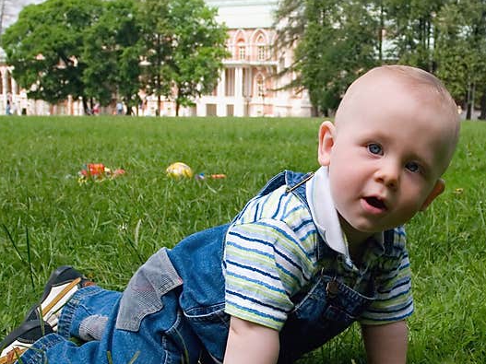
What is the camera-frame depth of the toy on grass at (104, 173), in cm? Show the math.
Opposite edges: (78, 174), (125, 171)
Real span parallel to the image plane ≈ 32.3 cm
Apparent span = √((125 - 78)² + (174 - 171)²) = 47 px
Focal length ≈ 780 px
Distance from the camera = focal length × real span / apparent span = 780 × 32.3 / 47 = 536.0 cm
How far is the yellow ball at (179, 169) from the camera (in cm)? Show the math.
Opposite edges: (165, 171), (193, 171)
Real span parallel to the image plane ≈ 20.0 cm
Apparent span = 193 - 165 = 28 px
Distance from the camera = focal length × real span / apparent span = 780 × 20.0 / 28 = 557.1 cm
